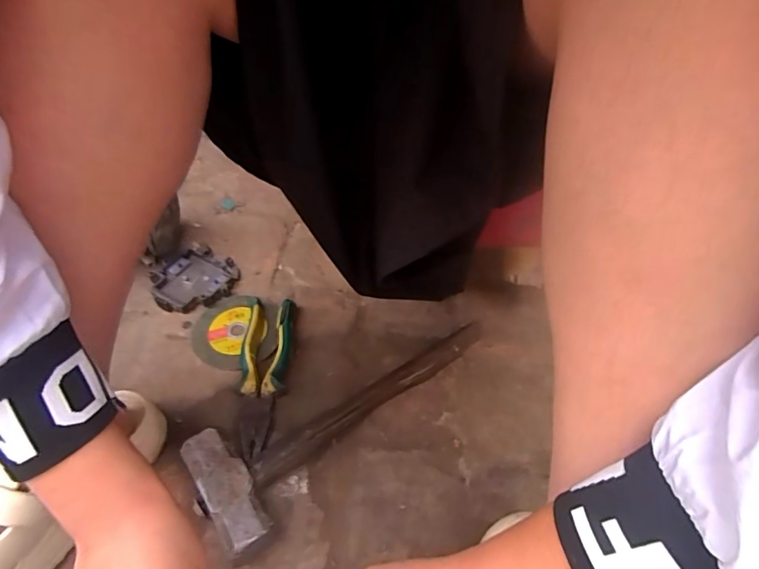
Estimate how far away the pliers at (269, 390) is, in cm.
49.1
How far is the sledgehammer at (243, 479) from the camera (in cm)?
45.7
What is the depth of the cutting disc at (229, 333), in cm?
53.8
